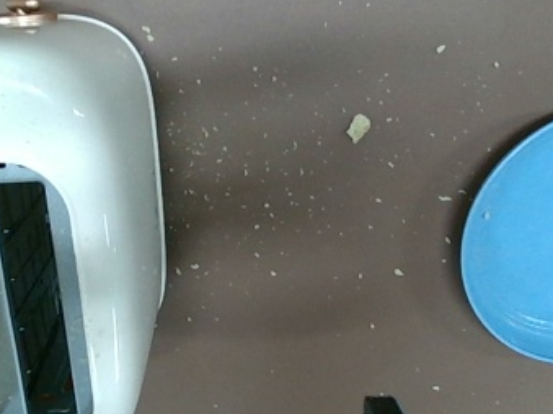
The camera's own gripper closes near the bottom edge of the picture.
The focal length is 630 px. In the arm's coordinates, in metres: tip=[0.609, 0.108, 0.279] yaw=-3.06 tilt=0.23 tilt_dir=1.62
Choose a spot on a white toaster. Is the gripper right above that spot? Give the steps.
White toaster: at (4, 246)
Spot straight below the gripper: (206, 130)
Offset right in the picture ≈ -0.090 m
Offset up in the picture ≈ -0.015 m
Picture right, in the arm's axes = (cos(yaw), sin(yaw)) = (cos(-3.06), sin(-3.06)) = (-0.997, -0.082)
Picture up, in the arm's axes = (-sin(yaw), cos(yaw)) = (0.082, -0.997)
Move = offset right × picture right + offset up × picture up = -0.090 × (-0.997, -0.082) + (-0.015) × (0.082, -0.997) = (0.088, 0.022) m
New position = tip + move = (0.609, 0.108) + (0.088, 0.022) = (0.697, 0.130) m
Length of the move = √(0.088² + 0.022²) = 0.091 m
Lined up (within 0.02 m)? 0.091 ≥ 0.02, so no
